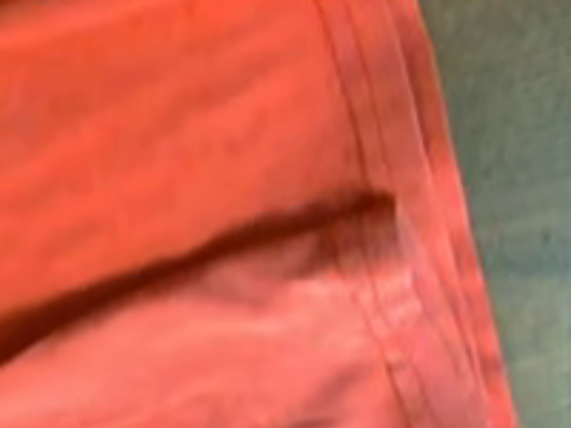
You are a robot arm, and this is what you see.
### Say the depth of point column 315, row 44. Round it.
9 inches

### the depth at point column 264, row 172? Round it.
9 inches

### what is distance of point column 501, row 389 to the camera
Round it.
10 inches

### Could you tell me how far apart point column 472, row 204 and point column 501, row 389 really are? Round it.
2 inches

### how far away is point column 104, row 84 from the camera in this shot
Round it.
9 inches

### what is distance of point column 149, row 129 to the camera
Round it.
9 inches

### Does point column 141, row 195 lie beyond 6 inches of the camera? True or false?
True

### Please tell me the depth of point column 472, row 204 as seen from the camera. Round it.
9 inches

